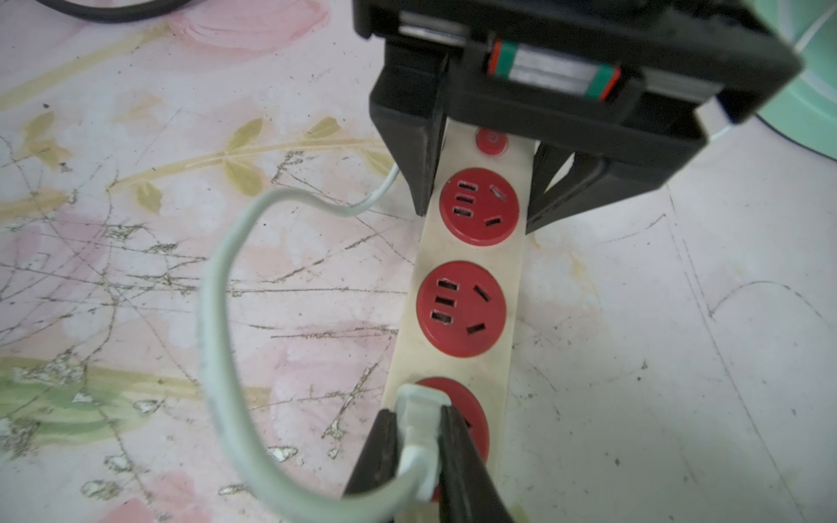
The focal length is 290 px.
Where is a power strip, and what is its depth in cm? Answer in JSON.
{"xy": [504, 155], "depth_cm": 14.7}
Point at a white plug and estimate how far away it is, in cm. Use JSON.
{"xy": [420, 402], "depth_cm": 9.5}
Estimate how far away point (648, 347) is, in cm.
15.4
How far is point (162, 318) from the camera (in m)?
0.148
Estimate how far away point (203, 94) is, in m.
0.192
